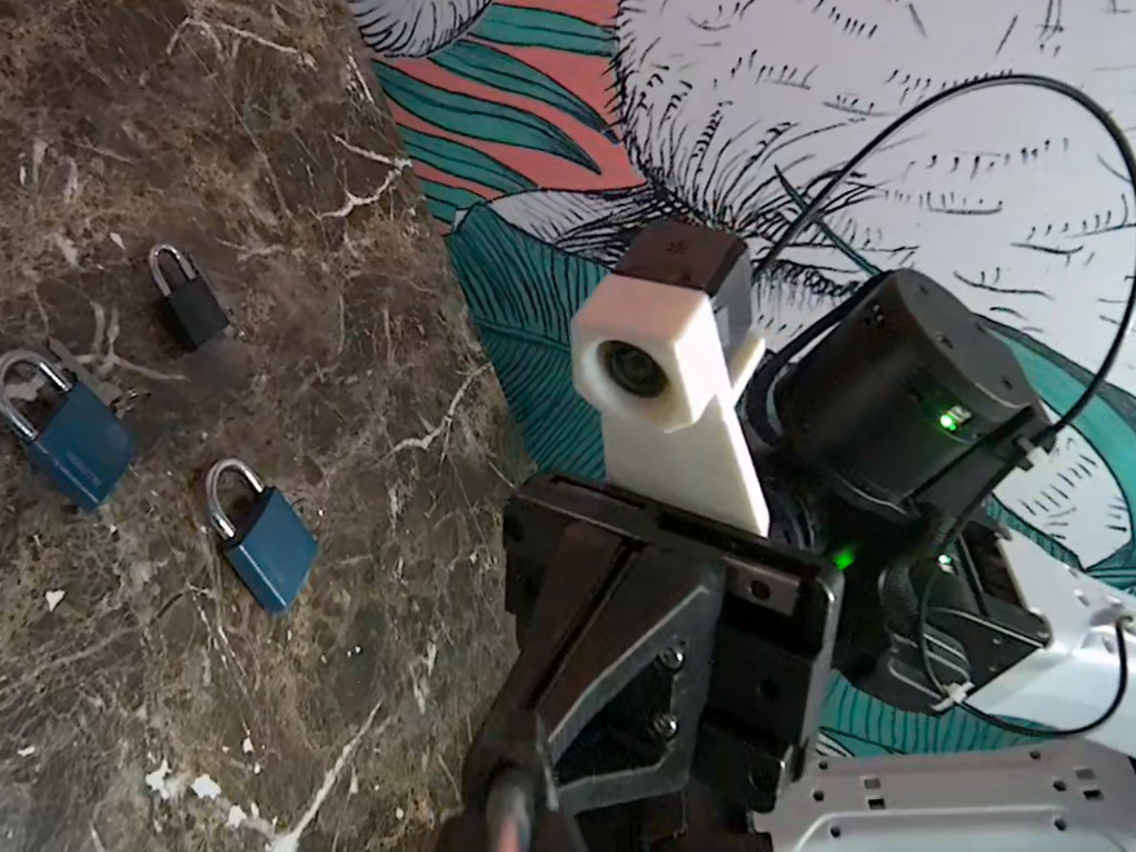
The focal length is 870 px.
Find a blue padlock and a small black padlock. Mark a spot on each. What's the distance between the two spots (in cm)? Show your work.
Blue padlock: at (274, 547), depth ≈ 42.3 cm
Small black padlock: at (196, 316), depth ≈ 43.4 cm
Offset across the image ≈ 11.3 cm
Depth offset = 43.4 - 42.3 = 1.1 cm
Total distance = sqrt(offset across the image^2 + depth offset^2) = sqrt(11.3^2 + 1.1^2) = 11.4 cm
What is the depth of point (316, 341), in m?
0.535
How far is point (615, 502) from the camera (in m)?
0.269
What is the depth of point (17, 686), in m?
0.308
